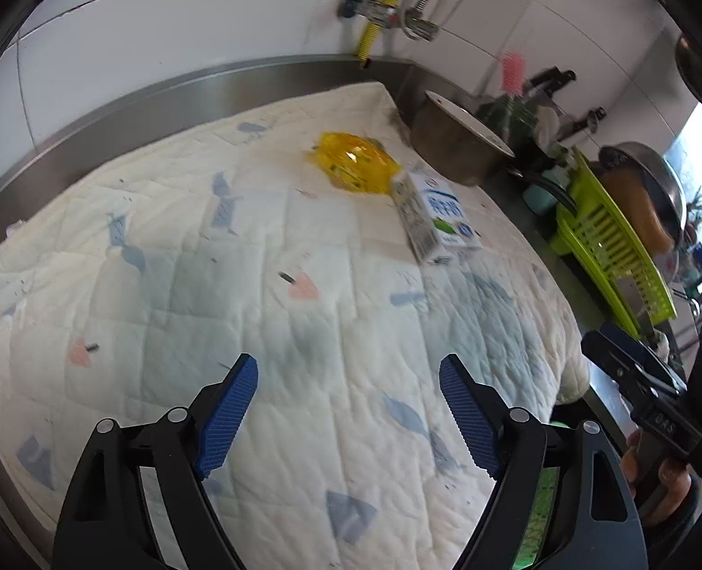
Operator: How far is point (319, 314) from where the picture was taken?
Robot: Around 22.9 cm.
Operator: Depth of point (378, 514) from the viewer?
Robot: I'd estimate 15.8 cm.
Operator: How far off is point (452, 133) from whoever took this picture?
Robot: 35.3 cm.
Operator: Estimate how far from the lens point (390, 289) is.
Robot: It's about 26.4 cm away.
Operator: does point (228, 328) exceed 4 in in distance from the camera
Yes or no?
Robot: Yes
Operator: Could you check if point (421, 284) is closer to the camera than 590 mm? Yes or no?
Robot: Yes
